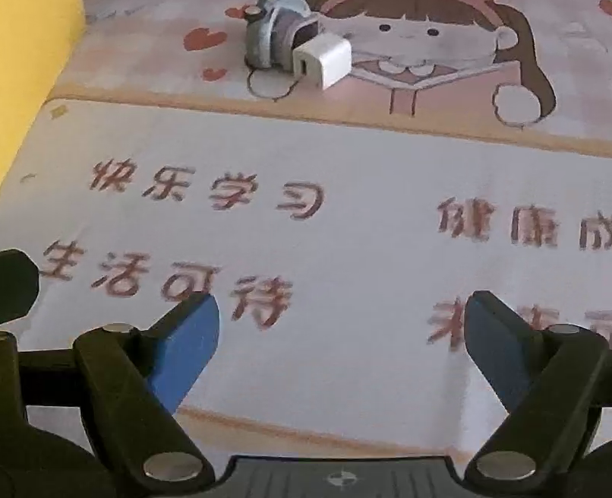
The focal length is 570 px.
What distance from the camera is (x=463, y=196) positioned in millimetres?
291

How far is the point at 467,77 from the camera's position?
359 mm

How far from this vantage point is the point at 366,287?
0.854ft

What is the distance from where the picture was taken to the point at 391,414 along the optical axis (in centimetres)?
22.2

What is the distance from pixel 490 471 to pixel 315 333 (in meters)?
0.19

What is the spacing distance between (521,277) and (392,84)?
164 millimetres

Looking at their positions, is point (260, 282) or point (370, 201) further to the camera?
point (370, 201)

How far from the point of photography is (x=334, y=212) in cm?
29.0

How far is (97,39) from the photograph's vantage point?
416 mm

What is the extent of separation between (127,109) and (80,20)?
0.13 m

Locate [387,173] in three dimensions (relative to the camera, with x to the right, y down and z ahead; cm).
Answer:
(4.4, -4.1, 30.5)

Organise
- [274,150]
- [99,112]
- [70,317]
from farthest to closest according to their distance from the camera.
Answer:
[99,112] > [274,150] > [70,317]

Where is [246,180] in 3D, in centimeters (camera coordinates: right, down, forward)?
(-3.3, -3.7, 30.7)

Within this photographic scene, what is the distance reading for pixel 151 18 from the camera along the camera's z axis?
431 millimetres

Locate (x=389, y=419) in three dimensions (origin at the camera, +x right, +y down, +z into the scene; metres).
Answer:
(0.033, 0.069, 0.220)

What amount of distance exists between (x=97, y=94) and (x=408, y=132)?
214mm

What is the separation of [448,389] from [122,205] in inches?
7.60

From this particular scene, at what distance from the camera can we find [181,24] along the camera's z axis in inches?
16.52

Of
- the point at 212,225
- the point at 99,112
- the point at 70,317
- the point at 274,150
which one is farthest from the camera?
the point at 99,112

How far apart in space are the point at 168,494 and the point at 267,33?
33.0 centimetres

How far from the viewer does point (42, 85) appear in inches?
14.11

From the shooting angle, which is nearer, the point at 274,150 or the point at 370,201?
the point at 370,201
